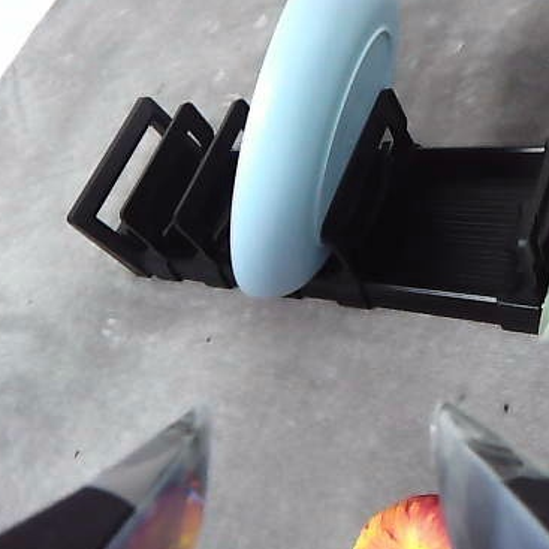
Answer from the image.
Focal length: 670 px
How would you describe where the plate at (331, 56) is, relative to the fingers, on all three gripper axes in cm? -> 0.3 cm to the right, 6.3 cm up and 18.9 cm forward
